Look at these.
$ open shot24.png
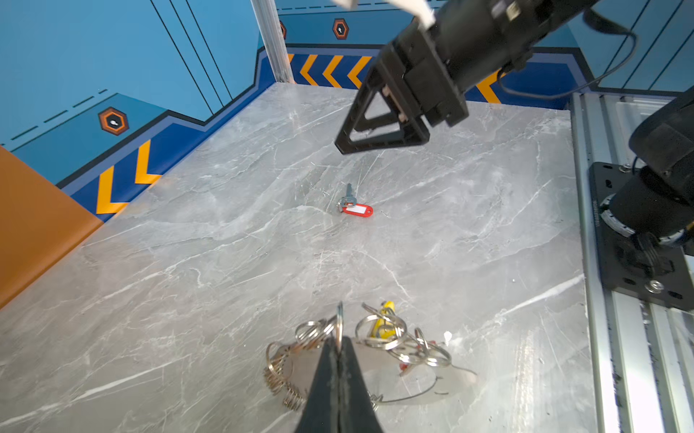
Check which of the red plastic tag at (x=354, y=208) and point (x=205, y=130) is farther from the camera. Point (x=205, y=130)
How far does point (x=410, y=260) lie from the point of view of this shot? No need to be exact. 0.32 metres
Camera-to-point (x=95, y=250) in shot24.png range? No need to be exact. 0.41 metres
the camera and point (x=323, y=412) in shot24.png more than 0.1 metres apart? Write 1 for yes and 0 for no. 0
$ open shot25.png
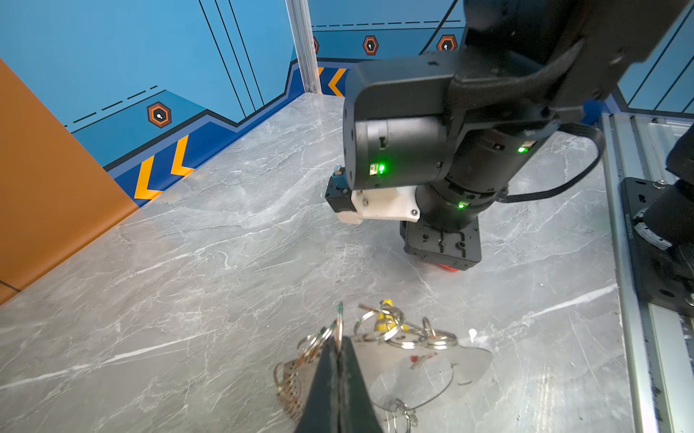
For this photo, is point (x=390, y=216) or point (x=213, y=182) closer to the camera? Point (x=390, y=216)
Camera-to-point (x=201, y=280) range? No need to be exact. 0.35 metres
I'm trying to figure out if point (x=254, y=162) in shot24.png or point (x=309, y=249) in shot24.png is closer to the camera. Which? Point (x=309, y=249) in shot24.png
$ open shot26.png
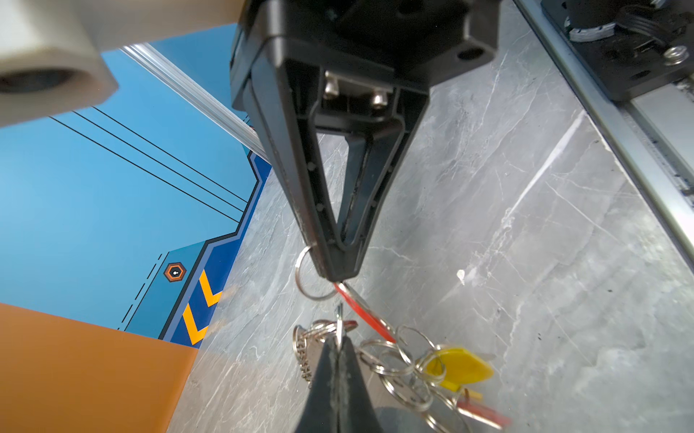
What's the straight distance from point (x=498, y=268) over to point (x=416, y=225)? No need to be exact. 0.10 metres
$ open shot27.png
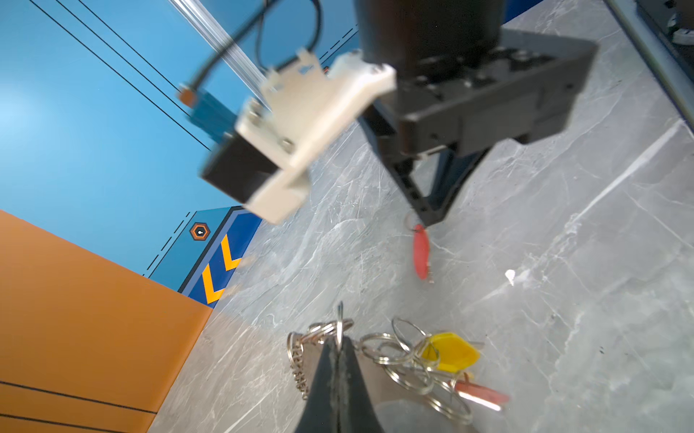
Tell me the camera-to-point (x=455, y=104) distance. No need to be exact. 0.07 metres
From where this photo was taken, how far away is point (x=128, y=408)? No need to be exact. 0.47 metres
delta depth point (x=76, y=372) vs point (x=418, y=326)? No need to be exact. 0.20 metres
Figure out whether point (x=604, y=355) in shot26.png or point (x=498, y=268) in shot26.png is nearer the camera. Point (x=604, y=355) in shot26.png
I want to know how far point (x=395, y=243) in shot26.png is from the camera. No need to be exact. 0.29 metres
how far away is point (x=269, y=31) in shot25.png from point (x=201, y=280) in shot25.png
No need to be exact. 0.63 metres
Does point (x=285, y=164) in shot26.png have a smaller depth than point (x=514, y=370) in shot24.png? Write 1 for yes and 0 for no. 1
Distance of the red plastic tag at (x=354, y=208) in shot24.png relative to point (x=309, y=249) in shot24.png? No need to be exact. 0.09 metres
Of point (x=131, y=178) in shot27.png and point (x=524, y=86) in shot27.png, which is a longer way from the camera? Point (x=131, y=178) in shot27.png
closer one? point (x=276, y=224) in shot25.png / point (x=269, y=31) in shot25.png Point (x=276, y=224) in shot25.png
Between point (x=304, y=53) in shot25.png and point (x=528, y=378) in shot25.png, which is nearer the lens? Point (x=528, y=378) in shot25.png
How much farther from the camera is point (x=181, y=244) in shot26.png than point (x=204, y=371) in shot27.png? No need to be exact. 0.19 metres
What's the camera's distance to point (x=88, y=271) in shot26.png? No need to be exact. 0.49 metres
